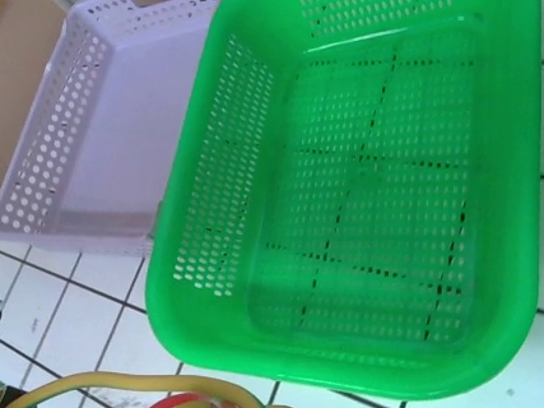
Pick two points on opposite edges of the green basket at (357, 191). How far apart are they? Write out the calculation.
Physical size: about 26.4 cm
Edges: (173, 165), (539, 168)
Apparent size = sqrt((539 - 173)^2 + (168 - 165)^2) = 366 px
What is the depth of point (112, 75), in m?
0.693
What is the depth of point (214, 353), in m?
0.346
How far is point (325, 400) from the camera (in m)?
0.393
